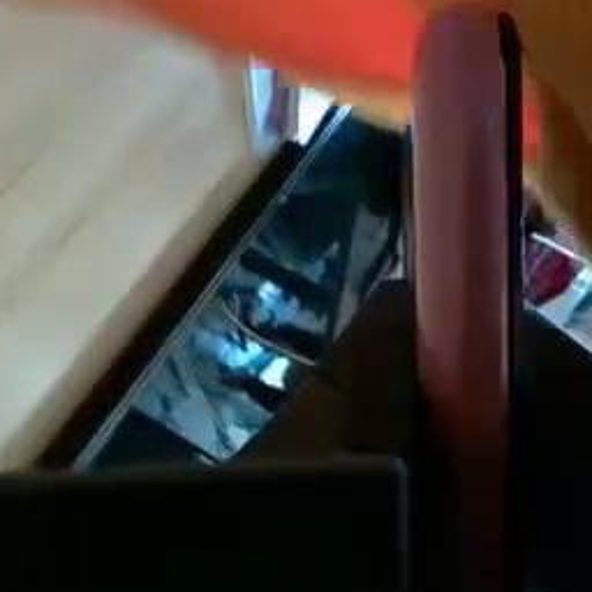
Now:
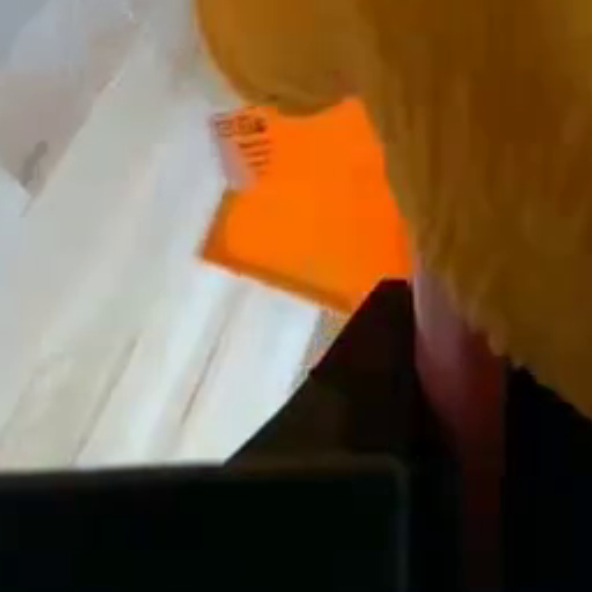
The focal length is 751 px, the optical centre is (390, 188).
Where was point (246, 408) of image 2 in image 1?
[124, 268]
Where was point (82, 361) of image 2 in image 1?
out of view
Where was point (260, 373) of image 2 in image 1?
[147, 240]
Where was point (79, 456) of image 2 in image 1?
out of view
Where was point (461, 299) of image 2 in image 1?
on the gripper
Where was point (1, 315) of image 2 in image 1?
out of view
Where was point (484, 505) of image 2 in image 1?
on the gripper
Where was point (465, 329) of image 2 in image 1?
on the gripper
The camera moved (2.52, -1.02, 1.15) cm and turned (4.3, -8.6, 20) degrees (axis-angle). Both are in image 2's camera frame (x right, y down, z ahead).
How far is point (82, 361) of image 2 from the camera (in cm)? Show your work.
In image 1: out of view, so can't triangulate
Depth by eye ≈ 30.6 cm
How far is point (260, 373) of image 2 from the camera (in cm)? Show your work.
In image 1: (147, 240)
Lens distortion: small
Corrected for the turn = (147, 240) rotated by (-4.3, 8.6, -20) degrees = (303, 353)
Shift in x = 303 - 260 = 43 px
Pixels from centre = 303 - 390 = -87 px
Depth = (focal length × move right - pixels from centre × move ahead) / shift = (751 × 2.52 - (-87) × 1.15) / 43 = (1892.52 - (-100.05)) / 43 = 1992.57 / 43 = 46.3 cm
